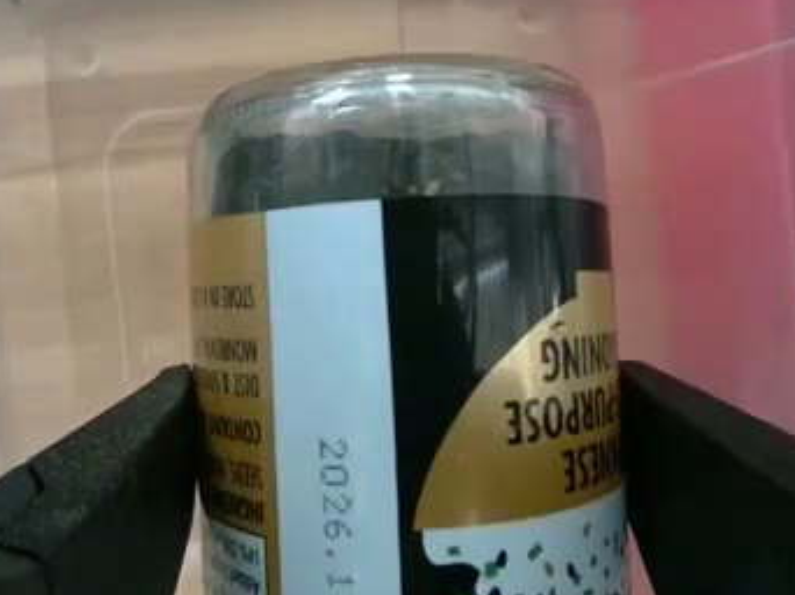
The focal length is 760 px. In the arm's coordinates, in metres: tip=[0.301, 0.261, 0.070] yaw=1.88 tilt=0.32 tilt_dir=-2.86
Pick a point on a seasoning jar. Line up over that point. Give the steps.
Seasoning jar: at (405, 352)
Going straight down, the gripper lands at: (399, 396)
Gap right in the picture ~ -0.002 m
Gap up in the picture ~ 0.011 m
Picture right, in the arm's axes = (cos(yaw), sin(yaw)) = (cos(1.88), sin(1.88)) = (-0.304, 0.953)
Picture up, in the arm's axes = (-sin(yaw), cos(yaw)) = (-0.953, -0.304)
Move = gap right * picture right + gap up * picture up = -0.002 * (-0.304, 0.953) + 0.011 * (-0.953, -0.304) = (-0.010, -0.005) m
Goal = tip + move = (0.301, 0.261) + (-0.010, -0.005) = (0.291, 0.256) m
Distance to move = sqrt((-0.010)**2 + (-0.005)**2) = 0.011 m
Already lined up (within 0.02 m)? 0.011 < 0.02, so yes
